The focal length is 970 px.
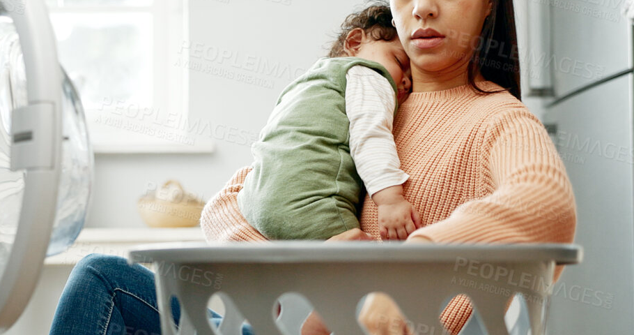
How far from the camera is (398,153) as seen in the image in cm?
118

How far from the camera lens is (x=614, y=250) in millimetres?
2244

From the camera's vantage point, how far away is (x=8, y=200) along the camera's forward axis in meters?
1.24

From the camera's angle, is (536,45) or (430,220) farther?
(536,45)

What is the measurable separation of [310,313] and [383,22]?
1.51ft

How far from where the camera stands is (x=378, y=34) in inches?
52.4

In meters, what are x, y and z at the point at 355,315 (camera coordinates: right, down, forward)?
(0.03, 0.12, 0.80)

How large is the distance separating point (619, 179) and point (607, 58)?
0.29 metres

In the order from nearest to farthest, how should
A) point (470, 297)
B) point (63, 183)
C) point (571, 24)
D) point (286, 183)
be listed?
point (470, 297) → point (286, 183) → point (63, 183) → point (571, 24)

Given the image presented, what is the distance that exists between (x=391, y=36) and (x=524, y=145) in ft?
1.07

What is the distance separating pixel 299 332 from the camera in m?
1.08

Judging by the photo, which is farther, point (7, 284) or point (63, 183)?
point (63, 183)

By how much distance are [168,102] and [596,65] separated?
1.19 m

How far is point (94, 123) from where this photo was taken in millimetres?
2830

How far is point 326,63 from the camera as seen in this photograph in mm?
1200

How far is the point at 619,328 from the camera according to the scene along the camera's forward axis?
7.21ft

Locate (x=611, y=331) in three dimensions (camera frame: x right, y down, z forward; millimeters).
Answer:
(657, 369, 2236)

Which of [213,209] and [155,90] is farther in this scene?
[155,90]

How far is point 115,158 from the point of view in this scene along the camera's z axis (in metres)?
2.74

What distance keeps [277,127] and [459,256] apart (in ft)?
1.40

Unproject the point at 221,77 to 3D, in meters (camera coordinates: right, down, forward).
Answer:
(-0.27, -0.26, 2.76)

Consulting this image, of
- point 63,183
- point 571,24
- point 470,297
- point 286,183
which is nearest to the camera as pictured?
point 470,297

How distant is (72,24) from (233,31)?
51cm
